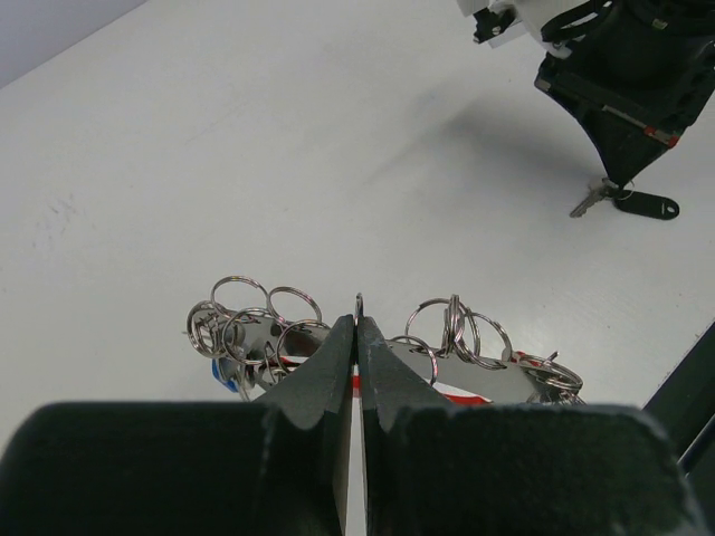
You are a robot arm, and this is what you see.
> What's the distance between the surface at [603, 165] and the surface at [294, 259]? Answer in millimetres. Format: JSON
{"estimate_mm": 250}
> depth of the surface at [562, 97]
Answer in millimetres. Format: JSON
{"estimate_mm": 298}
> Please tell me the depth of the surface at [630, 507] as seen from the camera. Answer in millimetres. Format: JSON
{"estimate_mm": 29}
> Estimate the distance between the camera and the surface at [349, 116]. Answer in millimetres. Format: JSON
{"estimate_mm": 417}
